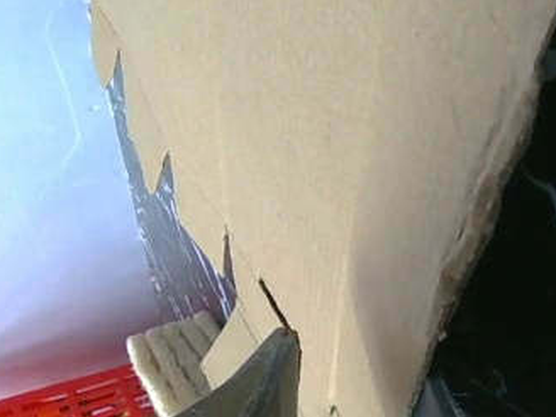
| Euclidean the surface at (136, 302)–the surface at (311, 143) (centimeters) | 62.5 |
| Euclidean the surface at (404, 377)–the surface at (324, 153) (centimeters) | 5.5 |
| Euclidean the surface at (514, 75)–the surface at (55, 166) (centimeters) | 49.9 |
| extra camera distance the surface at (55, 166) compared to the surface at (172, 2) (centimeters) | 30.3 |
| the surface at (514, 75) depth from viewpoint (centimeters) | 8.2 |
